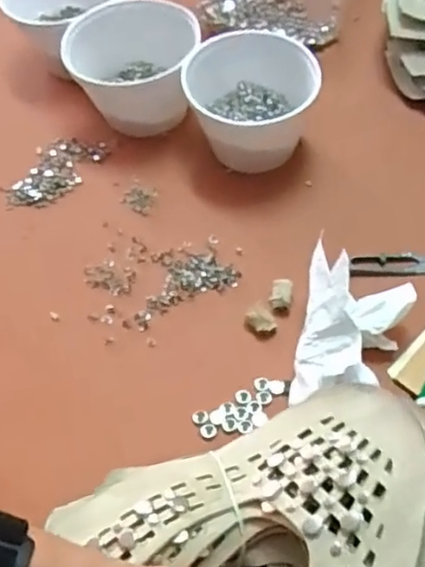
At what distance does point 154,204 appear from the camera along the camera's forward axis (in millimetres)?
687

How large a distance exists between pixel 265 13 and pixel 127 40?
0.178 m

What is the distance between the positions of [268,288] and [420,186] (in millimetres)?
195

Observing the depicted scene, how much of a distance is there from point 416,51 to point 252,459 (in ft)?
1.637

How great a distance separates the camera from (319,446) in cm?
41.4

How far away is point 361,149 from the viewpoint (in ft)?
2.330

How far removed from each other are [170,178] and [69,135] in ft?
0.409

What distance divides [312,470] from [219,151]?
0.372m

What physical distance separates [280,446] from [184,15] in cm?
48.6

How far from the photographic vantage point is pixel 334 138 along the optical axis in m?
0.722

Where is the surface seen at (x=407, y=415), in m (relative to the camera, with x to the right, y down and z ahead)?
(0.122, 0.082, 0.402)

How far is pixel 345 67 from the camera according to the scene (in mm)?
787

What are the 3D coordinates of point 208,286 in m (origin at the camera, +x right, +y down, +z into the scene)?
(-0.002, 0.005, 0.620)

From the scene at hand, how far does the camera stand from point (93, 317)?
2.006ft

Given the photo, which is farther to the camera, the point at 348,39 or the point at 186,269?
the point at 348,39

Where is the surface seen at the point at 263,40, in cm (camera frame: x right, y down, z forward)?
(5.3, -23.3, 69.7)

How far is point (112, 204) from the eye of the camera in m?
0.690

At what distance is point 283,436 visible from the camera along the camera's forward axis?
43.9 centimetres

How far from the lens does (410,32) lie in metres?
0.723
